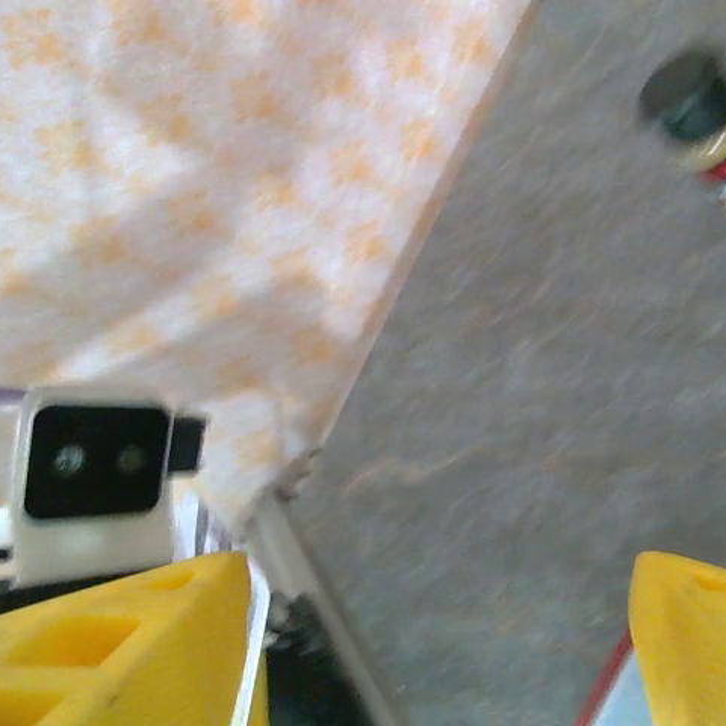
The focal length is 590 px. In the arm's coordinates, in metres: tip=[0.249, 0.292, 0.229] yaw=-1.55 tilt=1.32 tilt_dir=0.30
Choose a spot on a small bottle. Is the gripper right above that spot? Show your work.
Small bottle: at (717, 129)
Going straight down, the gripper lands: right of the image
Offset right in the image ≈ 0.063 m, after correcting for the viewing angle (in raw pixels, the point is left of the landing spot)
Offset up in the image ≈ 0.218 m
Image right, in the arm's axes = (cos(yaw), sin(yaw)) = (cos(-1.55), sin(-1.55)) = (0.021, -1.000)
Image up, in the arm's axes = (-sin(yaw), cos(yaw)) = (1.000, 0.021)
Move = offset right × image right + offset up × image up = 0.063 × (0.021, -1.000) + 0.218 × (1.000, 0.021) = (0.219, -0.058) m
Target = tip + move = (0.249, 0.292) + (0.219, -0.058) = (0.468, 0.234) m
Distance to move = √(0.219² + (-0.058)²) = 0.227 m
Lined up (within 0.02 m)? 0.227 ≥ 0.02, so no
